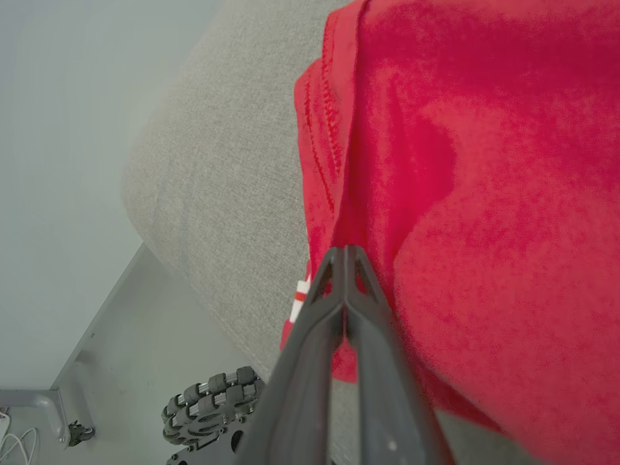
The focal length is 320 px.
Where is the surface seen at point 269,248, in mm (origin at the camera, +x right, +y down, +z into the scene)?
(-23, 10, 189)

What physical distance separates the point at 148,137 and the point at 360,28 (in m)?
0.355

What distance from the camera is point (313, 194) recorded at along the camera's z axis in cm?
13.8

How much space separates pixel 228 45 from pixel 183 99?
0.080 m

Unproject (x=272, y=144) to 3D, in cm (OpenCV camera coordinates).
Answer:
(-2.5, -6.0, 21.8)

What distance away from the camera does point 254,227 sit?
0.667ft

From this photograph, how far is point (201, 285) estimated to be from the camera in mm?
231

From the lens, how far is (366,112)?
0.121 metres

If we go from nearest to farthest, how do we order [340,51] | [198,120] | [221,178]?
[340,51] → [221,178] → [198,120]

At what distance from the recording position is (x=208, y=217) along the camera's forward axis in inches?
9.57

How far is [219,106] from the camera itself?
0.296m

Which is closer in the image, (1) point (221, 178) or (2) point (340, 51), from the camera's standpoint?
(2) point (340, 51)

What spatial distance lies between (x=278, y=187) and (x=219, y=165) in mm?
79

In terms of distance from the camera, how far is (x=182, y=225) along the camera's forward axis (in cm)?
26.9

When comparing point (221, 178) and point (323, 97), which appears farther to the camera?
point (221, 178)

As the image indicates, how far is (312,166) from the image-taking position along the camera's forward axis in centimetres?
14.0

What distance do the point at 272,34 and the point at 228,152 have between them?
12.6cm

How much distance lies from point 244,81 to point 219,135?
0.186 feet

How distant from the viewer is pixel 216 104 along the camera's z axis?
30.3cm

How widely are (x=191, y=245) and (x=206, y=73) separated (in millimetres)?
218

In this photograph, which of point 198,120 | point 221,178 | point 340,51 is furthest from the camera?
point 198,120

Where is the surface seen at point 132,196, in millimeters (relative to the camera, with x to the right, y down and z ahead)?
(-196, -40, 364)
